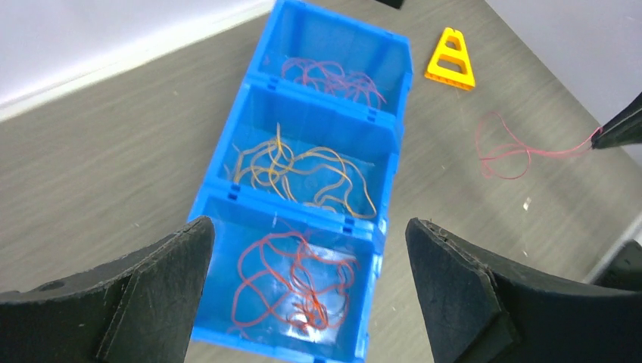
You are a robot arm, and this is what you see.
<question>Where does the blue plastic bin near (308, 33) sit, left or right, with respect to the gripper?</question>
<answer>Left</answer>
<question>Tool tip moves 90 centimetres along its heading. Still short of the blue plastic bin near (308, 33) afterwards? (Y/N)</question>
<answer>N</answer>
